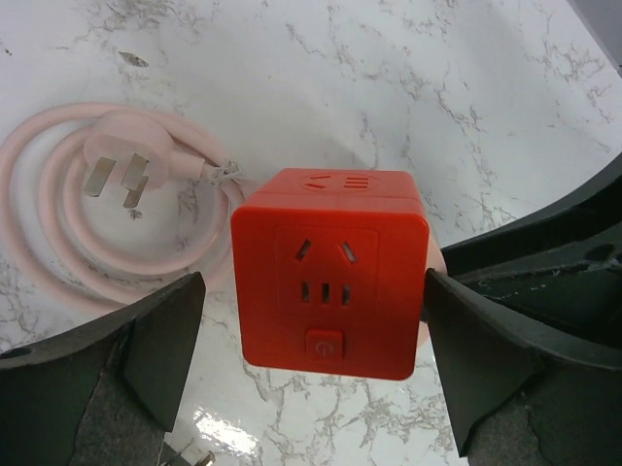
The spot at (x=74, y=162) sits 18.8 centimeters from the camera.
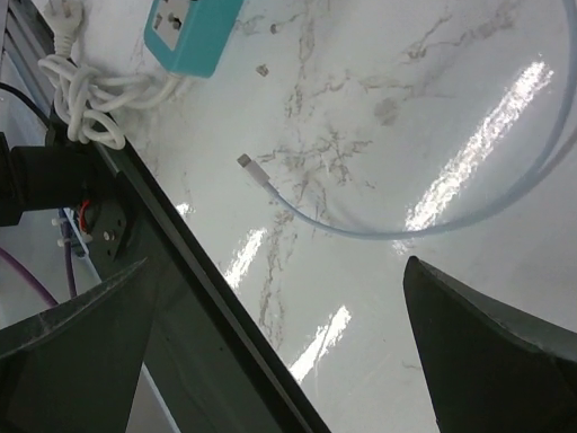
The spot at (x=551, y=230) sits 17.4 centimeters from the camera.
